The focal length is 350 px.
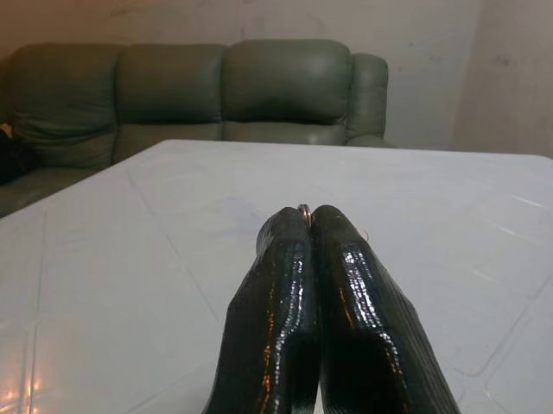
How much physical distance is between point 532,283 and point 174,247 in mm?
300

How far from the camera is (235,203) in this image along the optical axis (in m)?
0.422

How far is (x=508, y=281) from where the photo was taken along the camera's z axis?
0.912 ft

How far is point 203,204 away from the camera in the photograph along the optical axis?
0.419 m

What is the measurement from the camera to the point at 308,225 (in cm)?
8.8

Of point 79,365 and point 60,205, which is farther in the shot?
point 60,205

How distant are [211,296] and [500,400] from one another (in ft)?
0.596

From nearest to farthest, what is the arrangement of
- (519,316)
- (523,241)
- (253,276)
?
(253,276) < (519,316) < (523,241)

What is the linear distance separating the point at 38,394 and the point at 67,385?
13 millimetres

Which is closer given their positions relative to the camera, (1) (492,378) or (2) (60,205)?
(1) (492,378)

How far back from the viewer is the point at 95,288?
0.264m

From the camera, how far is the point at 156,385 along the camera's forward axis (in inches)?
7.31

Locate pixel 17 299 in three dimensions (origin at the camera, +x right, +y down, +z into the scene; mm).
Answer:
(-184, 70, 251)

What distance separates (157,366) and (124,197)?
0.947ft

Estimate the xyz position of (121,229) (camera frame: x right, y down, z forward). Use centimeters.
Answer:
(-15.6, 2.9, 35.6)

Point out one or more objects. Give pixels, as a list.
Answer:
- small metal key ring (304, 208)

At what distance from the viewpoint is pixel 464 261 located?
30.6 centimetres

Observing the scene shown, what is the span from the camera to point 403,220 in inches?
15.14
